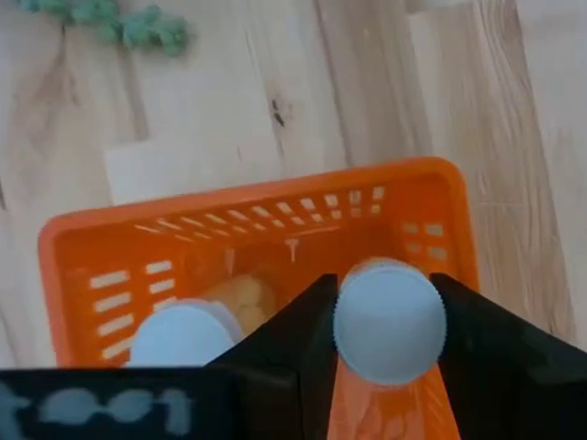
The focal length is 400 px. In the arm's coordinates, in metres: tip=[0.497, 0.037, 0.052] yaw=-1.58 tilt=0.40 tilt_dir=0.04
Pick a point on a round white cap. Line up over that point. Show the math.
Round white cap: pixel (387, 320)
Where the gripper would land: (389, 293)
Error right in the picture ≈ -0.002 m
Error up in the picture ≈ -0.003 m
Picture right, in the arm's axes = (cos(yaw), sin(yaw)) = (cos(-1.58), sin(-1.58)) = (-0.009, -1.000)
Picture up, in the arm's axes = (-sin(yaw), cos(yaw)) = (1.000, -0.009)
Move = error right * picture right + error up * picture up = -0.002 * (-0.009, -1.000) + (-0.003) * (1.000, -0.009) = (-0.003, 0.002) m
Goal = tip + move = (0.497, 0.037) + (-0.003, 0.002) = (0.494, 0.039) m
Length of the move = sqrt((-0.003)^2 + 0.002^2) = 0.004 m
Lined up before the move (within 0.02 m)? 0.004 < 0.02, so yes
